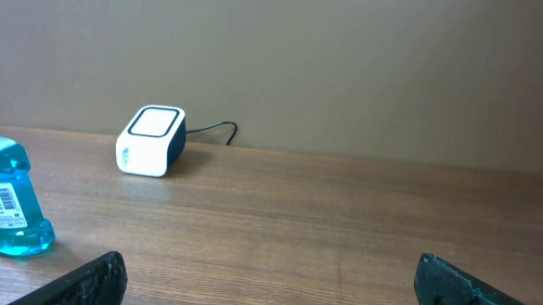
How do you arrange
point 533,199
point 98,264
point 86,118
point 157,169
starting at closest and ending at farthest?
point 98,264, point 157,169, point 533,199, point 86,118

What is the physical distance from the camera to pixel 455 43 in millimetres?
548

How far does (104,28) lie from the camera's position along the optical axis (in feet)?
1.904

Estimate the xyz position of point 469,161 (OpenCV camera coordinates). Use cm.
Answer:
(42.2, 2.0, 63.9)

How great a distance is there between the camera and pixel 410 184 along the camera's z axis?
554 millimetres

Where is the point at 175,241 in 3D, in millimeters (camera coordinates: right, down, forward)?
(-119, 111, 372)

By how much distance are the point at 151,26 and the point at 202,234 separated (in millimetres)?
417

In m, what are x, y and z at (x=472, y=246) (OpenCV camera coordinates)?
(0.274, 0.128, 0.405)

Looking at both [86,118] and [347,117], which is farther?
[86,118]

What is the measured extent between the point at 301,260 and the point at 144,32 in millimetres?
507

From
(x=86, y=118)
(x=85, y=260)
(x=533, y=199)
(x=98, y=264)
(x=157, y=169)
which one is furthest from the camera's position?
(x=86, y=118)

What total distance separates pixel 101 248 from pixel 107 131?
1.295ft

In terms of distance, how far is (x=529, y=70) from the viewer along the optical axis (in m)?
0.557

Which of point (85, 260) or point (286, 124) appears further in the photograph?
point (286, 124)

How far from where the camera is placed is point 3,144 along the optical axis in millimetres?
287

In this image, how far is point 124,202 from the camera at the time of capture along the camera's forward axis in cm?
43.9

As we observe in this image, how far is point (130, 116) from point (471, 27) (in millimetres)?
689

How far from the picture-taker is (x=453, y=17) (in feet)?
1.743

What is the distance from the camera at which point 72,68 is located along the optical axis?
61.6 centimetres

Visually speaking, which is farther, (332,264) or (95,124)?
(95,124)

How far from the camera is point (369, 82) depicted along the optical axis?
1.925ft

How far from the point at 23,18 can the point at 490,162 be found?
3.251 ft

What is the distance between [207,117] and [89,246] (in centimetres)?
35.1
